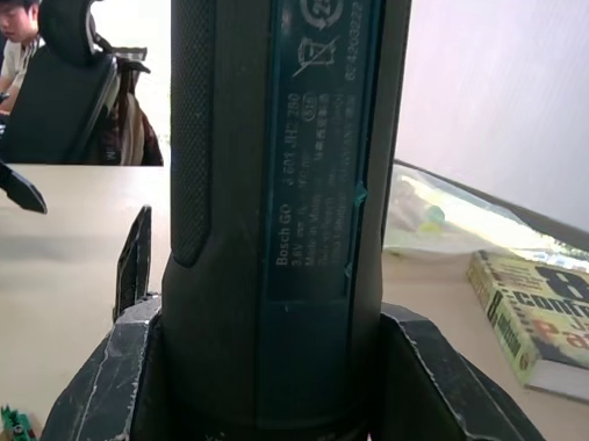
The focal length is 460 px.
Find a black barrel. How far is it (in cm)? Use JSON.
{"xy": [272, 204], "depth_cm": 6.1}
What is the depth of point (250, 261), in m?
0.063
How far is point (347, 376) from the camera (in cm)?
7.1
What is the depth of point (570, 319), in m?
0.397
